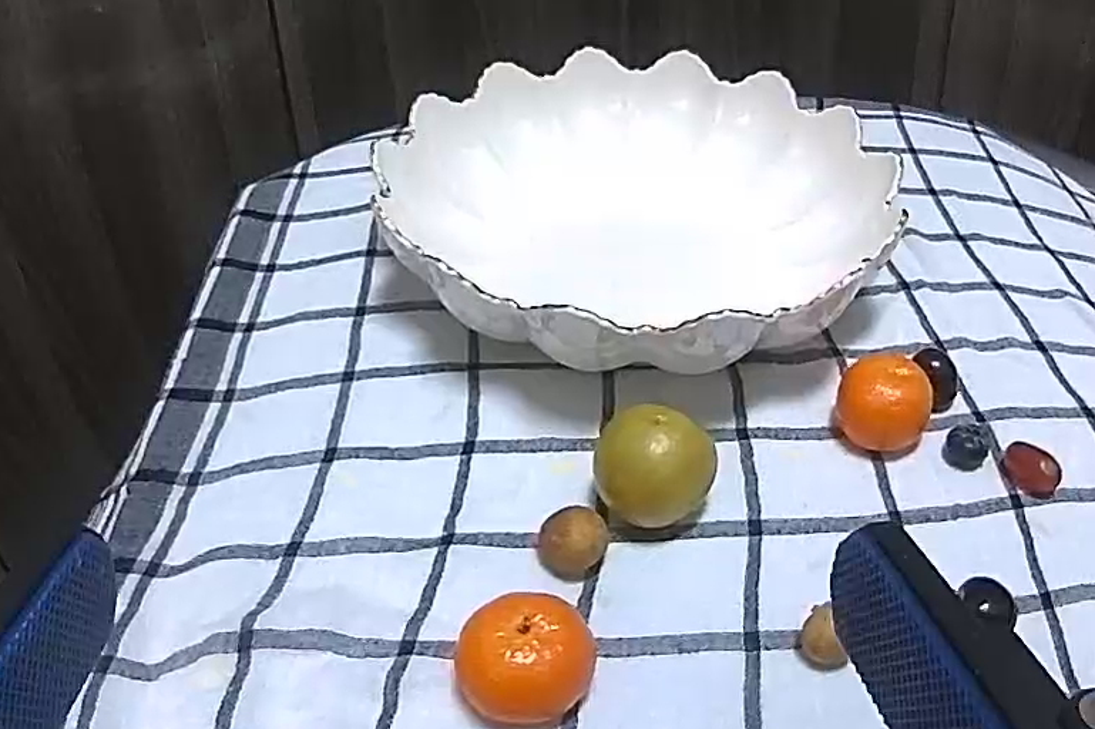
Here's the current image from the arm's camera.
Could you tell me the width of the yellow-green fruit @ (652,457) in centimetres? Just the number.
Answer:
4.6
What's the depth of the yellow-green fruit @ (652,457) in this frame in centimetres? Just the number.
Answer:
31.2
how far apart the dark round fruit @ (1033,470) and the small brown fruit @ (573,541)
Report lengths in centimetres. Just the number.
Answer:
20.3
